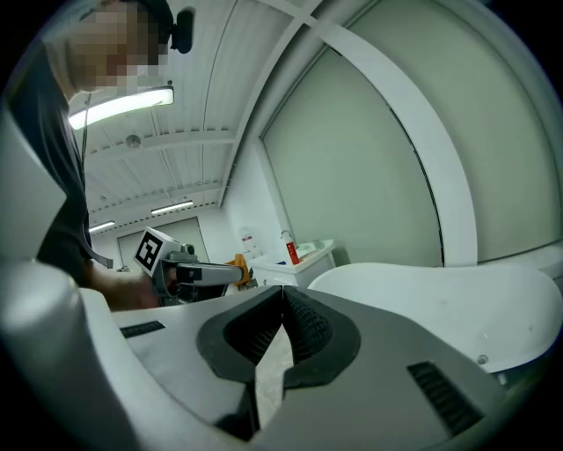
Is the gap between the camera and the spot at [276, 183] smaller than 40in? no
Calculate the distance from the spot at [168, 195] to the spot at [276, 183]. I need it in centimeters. The Euclidean distance from the spot at [168, 195] to the spot at [276, 183] measures 295.3cm.
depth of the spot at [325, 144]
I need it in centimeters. From the lens, the spot at [325, 144] is about 111.1cm away.
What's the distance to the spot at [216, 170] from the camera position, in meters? The depth of the spot at [216, 170] is 3.004m.
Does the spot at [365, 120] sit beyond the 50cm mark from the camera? yes
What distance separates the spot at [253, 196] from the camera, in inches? The distance from the camera to the spot at [253, 196] is 90.2in.
